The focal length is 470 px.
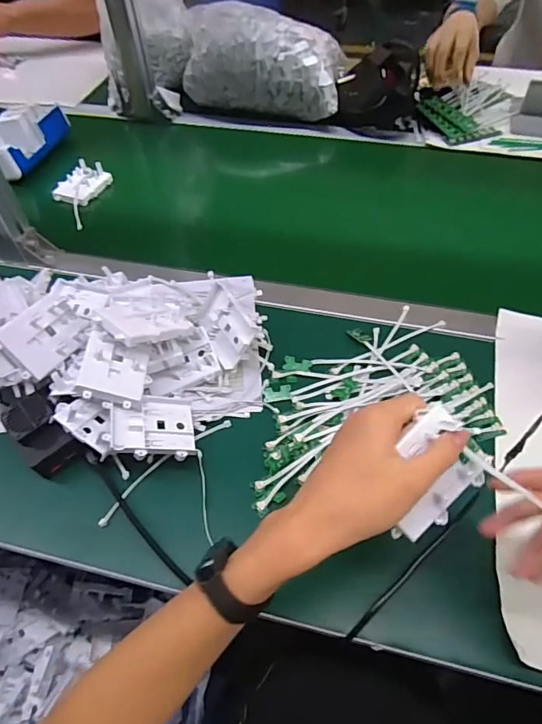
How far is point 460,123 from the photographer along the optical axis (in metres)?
0.822

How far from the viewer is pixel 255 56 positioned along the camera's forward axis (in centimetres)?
82.0

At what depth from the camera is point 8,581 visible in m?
0.683

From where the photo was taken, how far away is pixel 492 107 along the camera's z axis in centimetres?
85.2

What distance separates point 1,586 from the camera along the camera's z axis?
676 millimetres

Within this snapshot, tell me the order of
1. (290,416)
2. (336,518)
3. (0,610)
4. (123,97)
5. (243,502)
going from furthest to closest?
(123,97)
(0,610)
(290,416)
(243,502)
(336,518)

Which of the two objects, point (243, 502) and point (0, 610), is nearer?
point (243, 502)

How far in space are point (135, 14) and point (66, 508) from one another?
777mm

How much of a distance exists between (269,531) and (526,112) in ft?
2.966

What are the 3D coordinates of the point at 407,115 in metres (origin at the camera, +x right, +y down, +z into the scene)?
(0.243, -0.435, 0.850)

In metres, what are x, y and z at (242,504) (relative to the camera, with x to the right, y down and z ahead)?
(-0.027, 0.134, 0.437)

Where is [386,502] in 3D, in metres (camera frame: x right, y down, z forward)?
(0.070, 0.086, 0.282)

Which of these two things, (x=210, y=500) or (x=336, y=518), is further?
(x=210, y=500)

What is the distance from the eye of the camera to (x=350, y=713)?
0.437m

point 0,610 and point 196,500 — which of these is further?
point 0,610

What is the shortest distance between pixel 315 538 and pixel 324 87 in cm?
79.2

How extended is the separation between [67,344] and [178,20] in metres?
0.707

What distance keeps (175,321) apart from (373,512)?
28.9cm

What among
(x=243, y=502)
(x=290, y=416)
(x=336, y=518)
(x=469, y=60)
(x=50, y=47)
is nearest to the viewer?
(x=336, y=518)

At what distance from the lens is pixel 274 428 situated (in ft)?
1.587

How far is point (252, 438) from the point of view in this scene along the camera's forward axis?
1.568 ft

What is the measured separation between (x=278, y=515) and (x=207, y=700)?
292mm

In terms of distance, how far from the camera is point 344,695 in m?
0.446
